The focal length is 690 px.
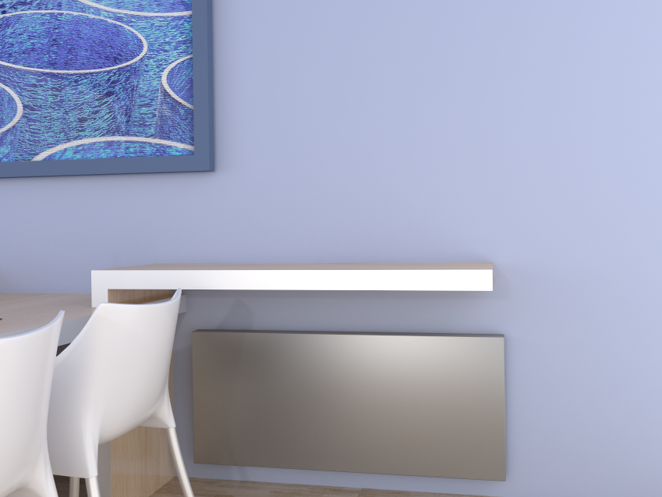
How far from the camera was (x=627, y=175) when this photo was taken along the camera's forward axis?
234cm

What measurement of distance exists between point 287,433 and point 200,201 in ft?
3.09

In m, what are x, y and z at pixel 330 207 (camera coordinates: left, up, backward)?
(0.00, 0.15, -2.59)

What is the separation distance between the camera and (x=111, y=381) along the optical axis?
5.80 ft

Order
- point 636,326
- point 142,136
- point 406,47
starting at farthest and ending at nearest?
point 142,136
point 406,47
point 636,326

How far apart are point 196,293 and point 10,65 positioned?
1188 mm

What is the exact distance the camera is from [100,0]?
2.71 meters

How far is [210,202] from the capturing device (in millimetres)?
2696

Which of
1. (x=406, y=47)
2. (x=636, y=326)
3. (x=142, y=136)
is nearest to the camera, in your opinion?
(x=636, y=326)

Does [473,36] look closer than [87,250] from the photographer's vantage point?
Yes

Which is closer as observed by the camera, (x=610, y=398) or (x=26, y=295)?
(x=610, y=398)

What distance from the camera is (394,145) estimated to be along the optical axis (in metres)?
2.53

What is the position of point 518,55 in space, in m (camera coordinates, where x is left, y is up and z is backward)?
(-0.66, 0.68, -2.41)

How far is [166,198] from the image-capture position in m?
2.74

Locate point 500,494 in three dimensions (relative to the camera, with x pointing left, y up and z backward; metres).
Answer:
(-0.61, -0.88, -2.47)

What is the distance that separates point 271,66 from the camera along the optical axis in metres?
2.62

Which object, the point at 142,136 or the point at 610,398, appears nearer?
the point at 610,398

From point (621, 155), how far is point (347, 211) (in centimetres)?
98

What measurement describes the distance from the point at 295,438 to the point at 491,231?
1.04 metres

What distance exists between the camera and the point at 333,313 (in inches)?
102

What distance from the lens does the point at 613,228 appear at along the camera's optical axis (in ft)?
7.74

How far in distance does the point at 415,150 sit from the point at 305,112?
1.45 feet

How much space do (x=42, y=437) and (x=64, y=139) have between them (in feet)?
5.09
